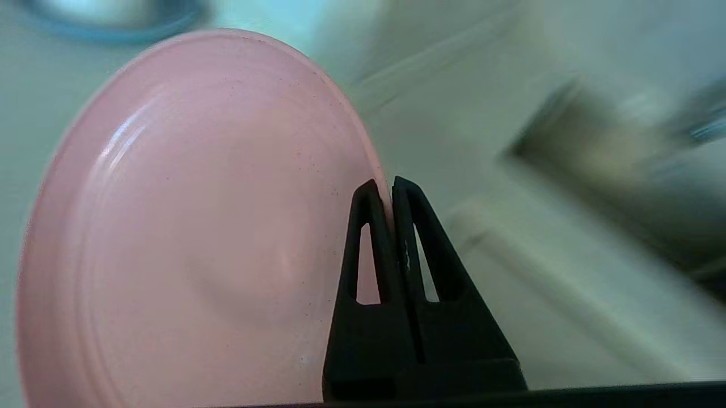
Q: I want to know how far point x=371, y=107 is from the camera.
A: 0.465 m
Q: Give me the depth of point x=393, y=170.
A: 0.426 m
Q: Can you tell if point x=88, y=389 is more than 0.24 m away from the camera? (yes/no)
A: no
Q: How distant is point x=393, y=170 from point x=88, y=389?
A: 0.326 m
